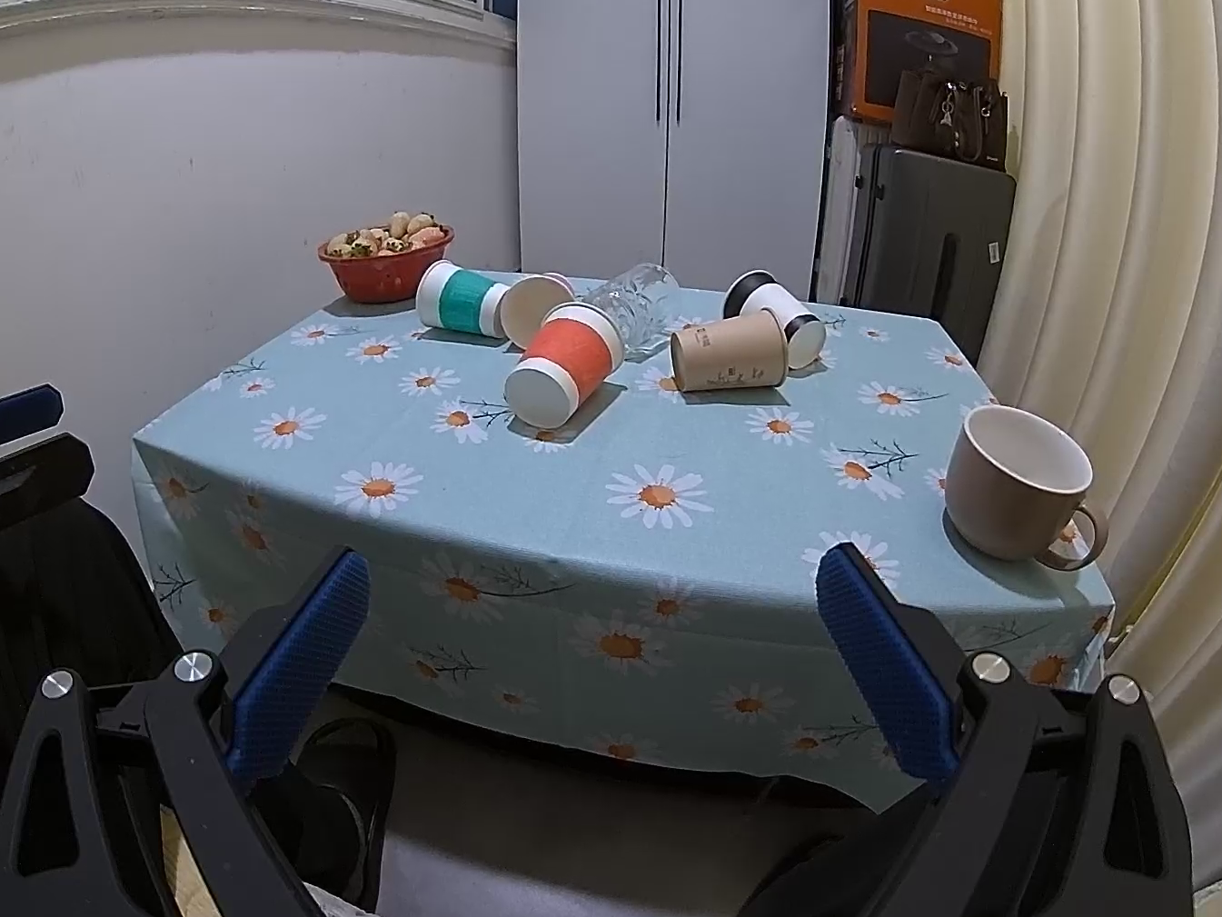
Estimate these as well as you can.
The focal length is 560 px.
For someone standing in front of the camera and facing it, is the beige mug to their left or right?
left
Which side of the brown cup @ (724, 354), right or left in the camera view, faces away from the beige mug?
left
